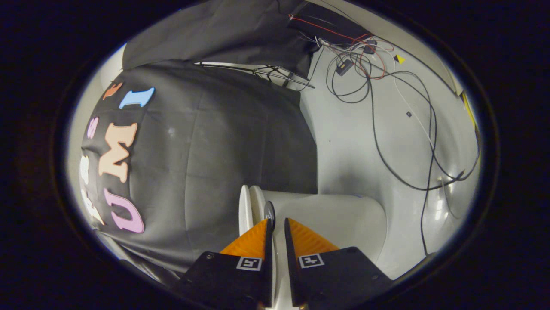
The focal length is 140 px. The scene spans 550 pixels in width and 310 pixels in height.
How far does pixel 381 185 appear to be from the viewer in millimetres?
258

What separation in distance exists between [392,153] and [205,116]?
64.0 cm

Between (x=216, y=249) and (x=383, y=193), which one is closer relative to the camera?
(x=383, y=193)

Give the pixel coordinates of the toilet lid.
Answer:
(245, 206)

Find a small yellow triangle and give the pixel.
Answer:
(400,59)

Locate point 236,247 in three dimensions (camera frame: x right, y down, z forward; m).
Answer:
(-0.032, 0.077, 0.079)

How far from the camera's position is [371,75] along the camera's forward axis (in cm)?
27.3

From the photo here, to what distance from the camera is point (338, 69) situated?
42.8 centimetres

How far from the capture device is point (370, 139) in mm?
313

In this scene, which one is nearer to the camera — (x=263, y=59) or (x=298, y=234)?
(x=298, y=234)

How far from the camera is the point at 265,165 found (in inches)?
21.18

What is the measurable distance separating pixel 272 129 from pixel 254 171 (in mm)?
213

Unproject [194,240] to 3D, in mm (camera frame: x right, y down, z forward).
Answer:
(-370, 409, 407)

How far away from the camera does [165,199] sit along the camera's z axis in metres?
0.403

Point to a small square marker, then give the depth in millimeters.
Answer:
(310, 259), 58 millimeters

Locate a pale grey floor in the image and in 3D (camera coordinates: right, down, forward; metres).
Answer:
[348, 142], at (0.225, -0.059, 0.408)

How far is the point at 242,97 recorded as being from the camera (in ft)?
1.820

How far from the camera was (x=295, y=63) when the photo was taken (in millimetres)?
766

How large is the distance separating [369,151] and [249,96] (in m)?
0.551

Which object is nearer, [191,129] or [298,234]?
[298,234]

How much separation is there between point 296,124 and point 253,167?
30.6cm
